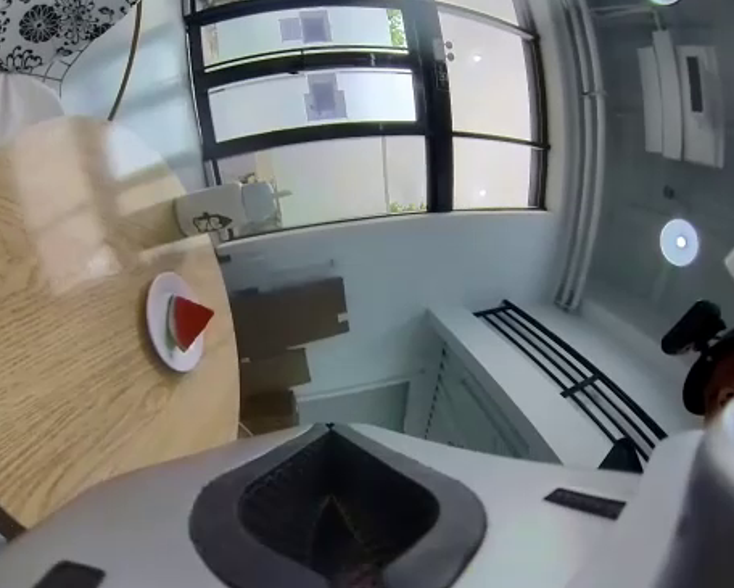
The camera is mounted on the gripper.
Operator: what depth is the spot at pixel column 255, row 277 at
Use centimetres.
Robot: Approximately 226.1 centimetres
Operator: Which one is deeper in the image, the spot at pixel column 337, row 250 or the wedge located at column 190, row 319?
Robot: The spot at pixel column 337, row 250
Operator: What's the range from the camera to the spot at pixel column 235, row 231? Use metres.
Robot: Approximately 2.278 metres
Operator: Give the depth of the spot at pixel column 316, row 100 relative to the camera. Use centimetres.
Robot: Approximately 202.8 centimetres
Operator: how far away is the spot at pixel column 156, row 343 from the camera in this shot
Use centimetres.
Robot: Approximately 22.9 centimetres
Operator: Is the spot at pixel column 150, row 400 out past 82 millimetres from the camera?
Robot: Yep
